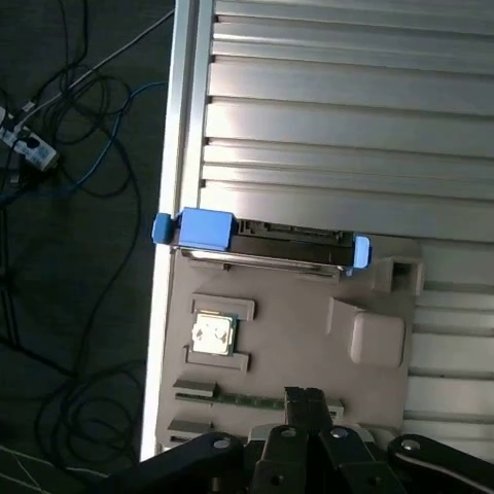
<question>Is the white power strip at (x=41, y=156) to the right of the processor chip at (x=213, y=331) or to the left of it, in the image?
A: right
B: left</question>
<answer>B</answer>
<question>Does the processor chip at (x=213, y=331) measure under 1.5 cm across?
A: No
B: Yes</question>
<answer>A</answer>
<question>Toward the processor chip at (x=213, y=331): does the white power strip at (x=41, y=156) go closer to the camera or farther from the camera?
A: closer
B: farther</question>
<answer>A</answer>
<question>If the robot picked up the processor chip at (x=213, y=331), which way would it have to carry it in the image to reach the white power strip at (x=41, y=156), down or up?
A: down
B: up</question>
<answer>B</answer>
